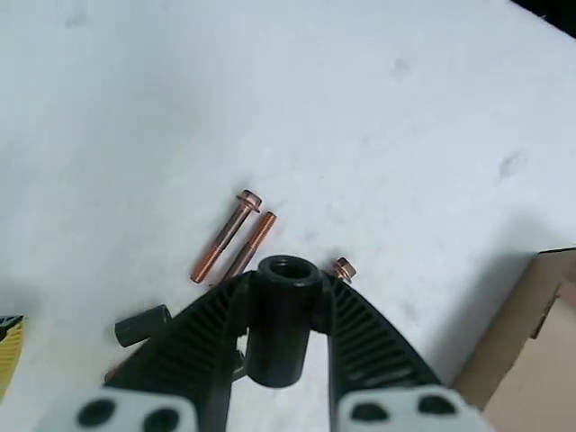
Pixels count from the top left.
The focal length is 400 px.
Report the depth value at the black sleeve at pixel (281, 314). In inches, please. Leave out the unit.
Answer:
4.7
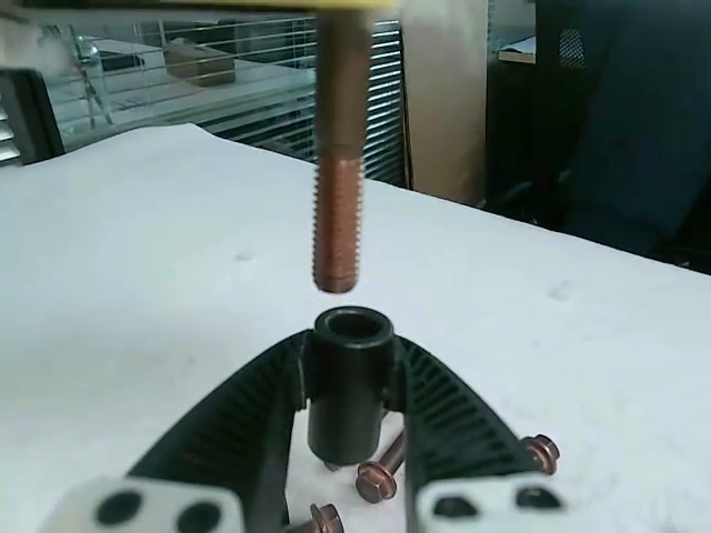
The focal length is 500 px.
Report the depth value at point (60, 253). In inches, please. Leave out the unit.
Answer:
17.3
